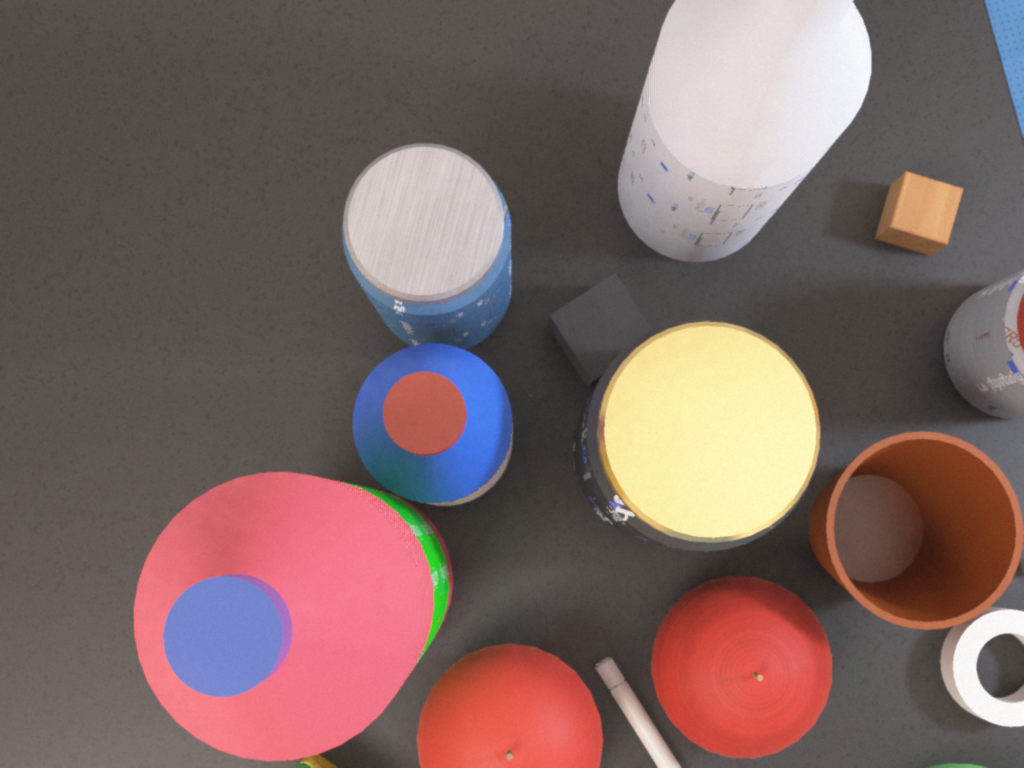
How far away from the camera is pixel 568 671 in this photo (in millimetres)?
603

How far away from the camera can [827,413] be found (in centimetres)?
66.1

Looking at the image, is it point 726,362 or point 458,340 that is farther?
point 458,340

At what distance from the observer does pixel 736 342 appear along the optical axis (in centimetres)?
51.3

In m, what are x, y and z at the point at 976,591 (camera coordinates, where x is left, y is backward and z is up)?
(-0.194, -0.575, -0.087)

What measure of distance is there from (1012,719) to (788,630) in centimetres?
12.9

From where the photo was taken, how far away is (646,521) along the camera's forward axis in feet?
1.669

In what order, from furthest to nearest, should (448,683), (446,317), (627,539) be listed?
(627,539) > (448,683) > (446,317)

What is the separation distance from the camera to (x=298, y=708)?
0.388m

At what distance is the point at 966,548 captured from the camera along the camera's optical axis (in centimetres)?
60.5

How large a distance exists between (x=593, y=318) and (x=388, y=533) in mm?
233

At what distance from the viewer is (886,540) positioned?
2.137ft

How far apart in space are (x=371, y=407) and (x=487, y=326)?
111mm

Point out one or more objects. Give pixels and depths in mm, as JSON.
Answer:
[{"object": "block", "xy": [919, 213], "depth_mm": 643}, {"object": "jar", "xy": [697, 437], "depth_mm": 510}]

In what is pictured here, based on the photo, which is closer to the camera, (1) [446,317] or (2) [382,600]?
(2) [382,600]

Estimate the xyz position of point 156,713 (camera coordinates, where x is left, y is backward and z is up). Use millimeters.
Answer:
(168, -648, -156)

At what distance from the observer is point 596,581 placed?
0.654 m
